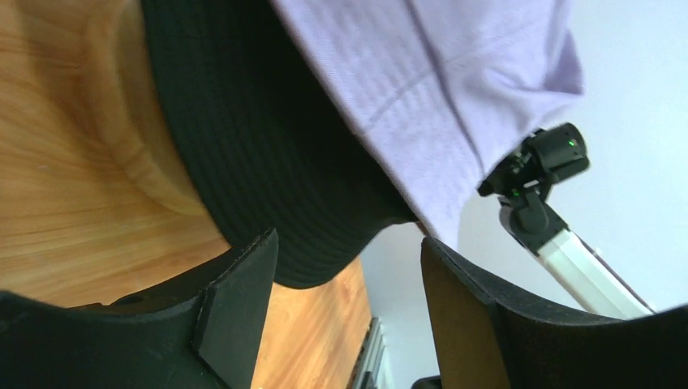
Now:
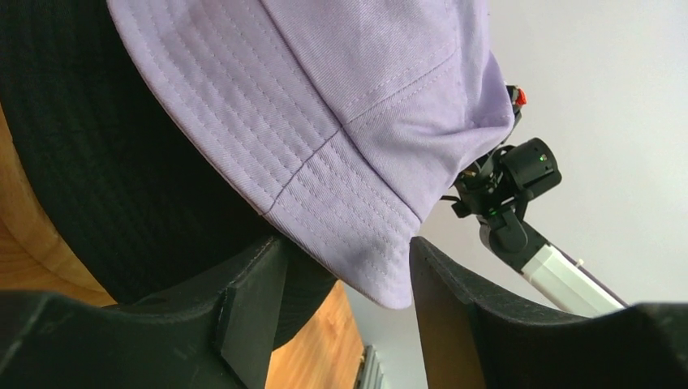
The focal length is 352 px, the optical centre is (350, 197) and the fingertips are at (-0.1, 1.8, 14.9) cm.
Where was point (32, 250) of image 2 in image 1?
[118, 155]
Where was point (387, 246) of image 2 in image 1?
[454, 190]
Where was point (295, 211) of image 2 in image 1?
[386, 137]
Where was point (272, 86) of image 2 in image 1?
[379, 16]
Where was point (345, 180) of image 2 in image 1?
[429, 118]
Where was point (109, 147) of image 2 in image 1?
[216, 57]
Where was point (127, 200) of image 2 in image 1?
[222, 108]
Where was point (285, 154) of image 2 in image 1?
[383, 83]
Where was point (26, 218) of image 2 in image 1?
[117, 123]
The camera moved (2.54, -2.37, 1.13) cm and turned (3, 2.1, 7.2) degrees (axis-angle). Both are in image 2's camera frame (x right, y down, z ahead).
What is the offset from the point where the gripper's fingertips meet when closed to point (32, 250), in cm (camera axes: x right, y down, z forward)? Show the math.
In image 1: (118, 155)
Lens distortion: small
With the camera's turn undone = (118, 155) rotated by (-3, -2.1, -7.2) degrees = (97, 204)
Shift in x = 97 - 32 = 65 px
Pixels from centre = 97 - 350 = -253 px
Depth = (focal length · move right - pixels from centre · move ahead) / shift = (352 · 2.54 - (-253) · 1.13) / 65 = (894.08 - (-285.89)) / 65 = 1179.97 / 65 = 18.2 cm
Right of the camera ≈ -16.7 cm
Down from the camera ≈ 2.7 cm
From the fingertips = (right, down, depth) - fingertips = (-16.7, 2.7, 18.2) - (-0.1, 1.8, 14.9) = (-16.6, 0.9, 3.3) cm
Between the fingers? no
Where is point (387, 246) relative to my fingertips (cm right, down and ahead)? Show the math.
In image 1: (454, 190)
Lens distortion: small
With the camera's turn undone = (454, 190) rotated by (-3, -2.1, -7.2) degrees = (440, 196)
Shift in x = 440 - 387 = 53 px
Pixels from centre = 440 - 350 = 90 px
Depth = (focal length · move right - pixels from centre · move ahead) / shift = (352 · 2.54 - 90 · 1.13) / 53 = (894.08 - 101.7) / 53 = 792.38 / 53 = 15.0 cm
Right of the camera = (x - centre x) · depth / focal length = (387 - 350) · 15.0 / 352 = 1.6 cm
Down from the camera = (y - centre y) · depth / focal length = (246 - 197) · 15.0 / 352 = 2.1 cm
From the fingertips = (right, down, depth) - fingertips = (1.6, 2.1, 15.0) - (-0.1, 1.8, 14.9) = (1.7, 0.3, 0.1) cm
Between the fingers? yes
